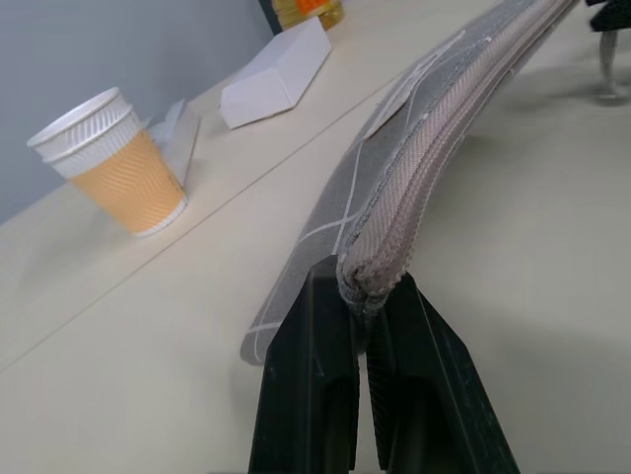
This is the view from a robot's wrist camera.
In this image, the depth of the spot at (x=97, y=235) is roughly 14.6 inches.
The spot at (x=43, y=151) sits 10.7 inches from the camera.
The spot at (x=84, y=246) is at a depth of 14.2 inches.
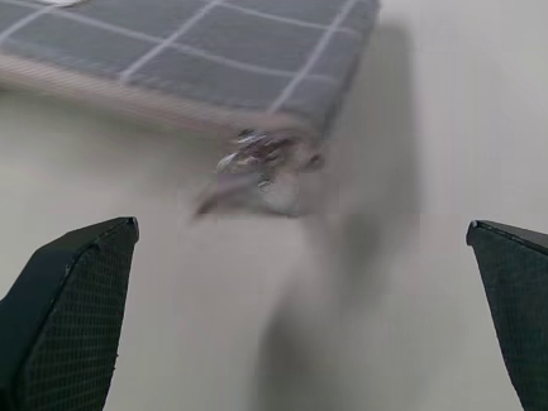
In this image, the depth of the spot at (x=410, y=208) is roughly 6.0 inches.
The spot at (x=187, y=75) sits 5.2 inches from the camera.
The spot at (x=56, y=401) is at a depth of 2.5 inches.
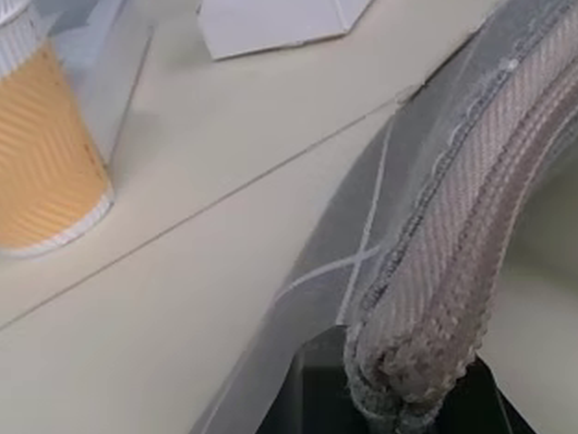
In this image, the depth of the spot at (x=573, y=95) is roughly 3.1 inches.
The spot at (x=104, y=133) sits 14.2 inches from the camera.
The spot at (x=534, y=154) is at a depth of 2.9 inches.
